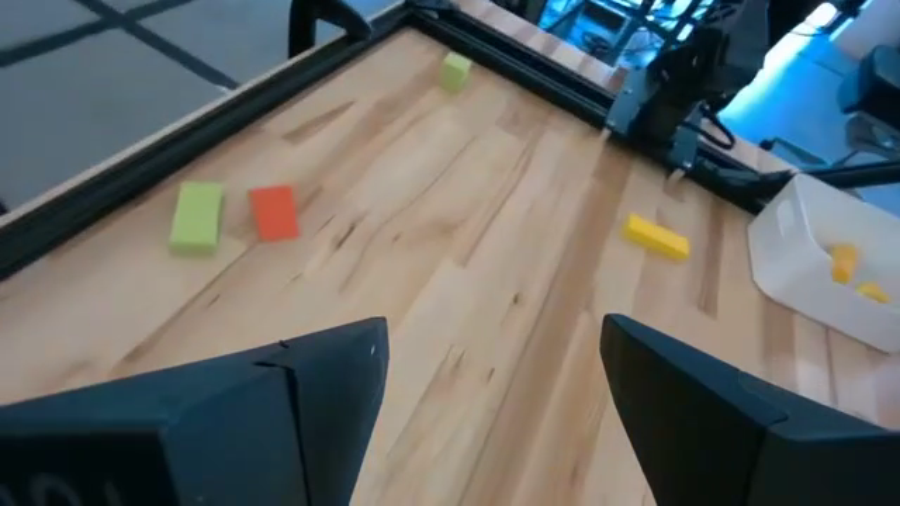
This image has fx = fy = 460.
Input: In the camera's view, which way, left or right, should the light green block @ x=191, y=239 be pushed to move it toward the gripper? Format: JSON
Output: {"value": "right"}
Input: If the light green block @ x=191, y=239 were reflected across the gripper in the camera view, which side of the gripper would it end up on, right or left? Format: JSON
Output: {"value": "right"}
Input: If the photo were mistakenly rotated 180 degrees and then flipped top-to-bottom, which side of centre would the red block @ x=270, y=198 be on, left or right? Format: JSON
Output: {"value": "right"}
